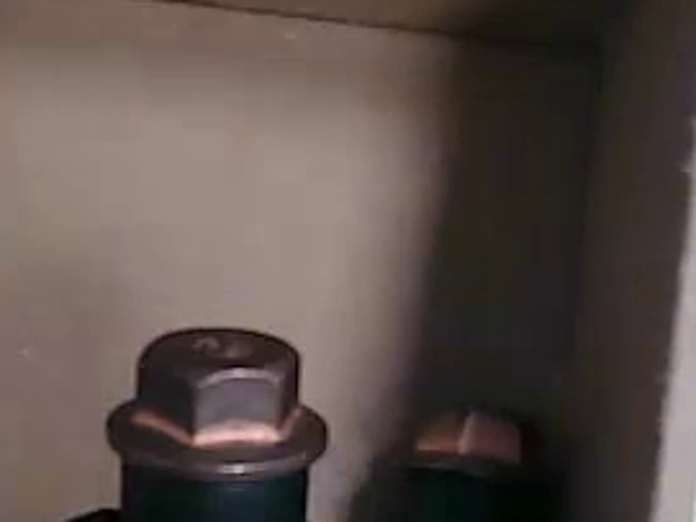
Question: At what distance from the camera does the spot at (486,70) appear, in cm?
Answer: Approx. 18.8 centimeters.

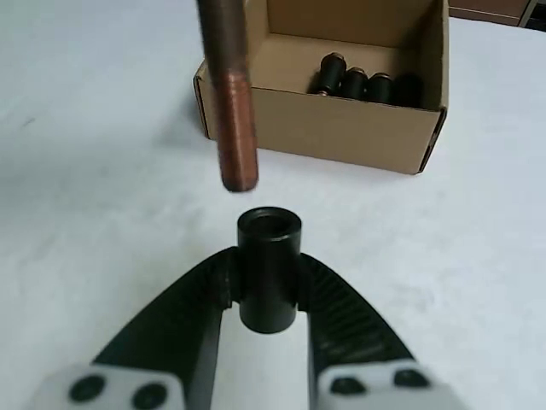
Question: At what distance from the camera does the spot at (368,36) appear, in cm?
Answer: Approx. 33.7 centimeters.

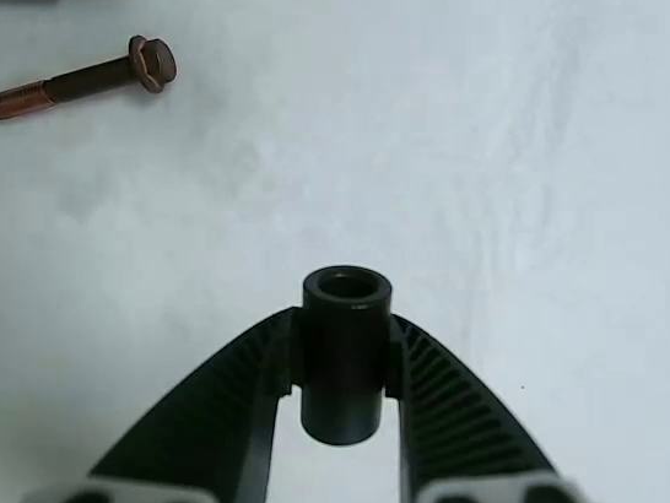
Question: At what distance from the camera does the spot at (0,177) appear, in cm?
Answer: Approx. 23.0 centimeters.

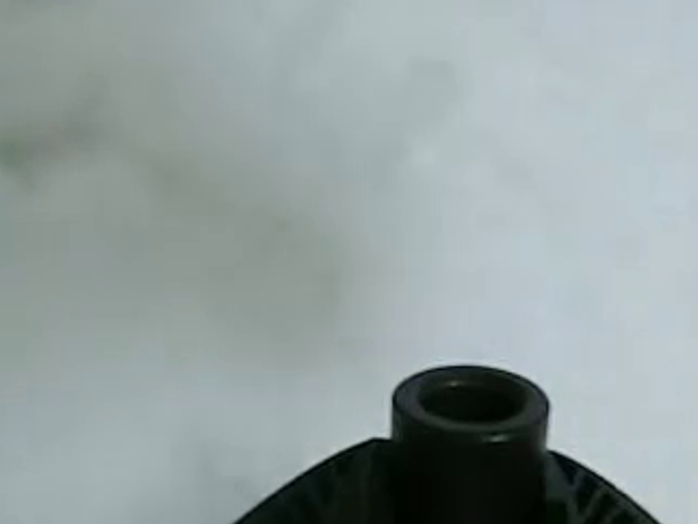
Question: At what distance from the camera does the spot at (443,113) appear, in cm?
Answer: Approx. 17.9 centimeters.

